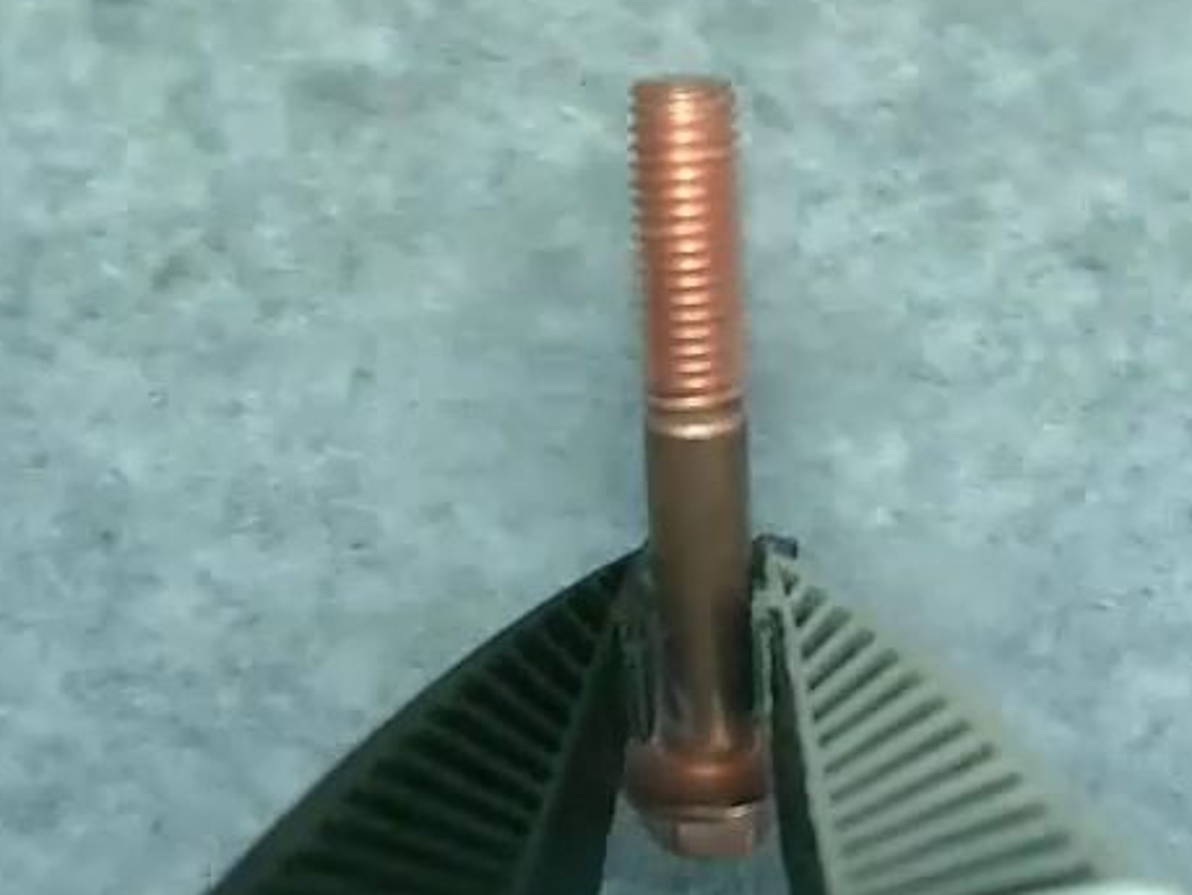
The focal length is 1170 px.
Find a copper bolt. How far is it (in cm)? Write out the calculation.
Location: (696, 781)
Edge pixels: (697, 79), (697, 854)
Apparent size = 854 - 79 = 775 px
Real size ≈ 7.3 cm
Distance = focal length × real size / apparent size = 1170 × 7.3 / 775 = 11.0 cm
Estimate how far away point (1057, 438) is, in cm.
14.1
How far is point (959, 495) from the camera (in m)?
0.14
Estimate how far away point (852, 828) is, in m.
0.09
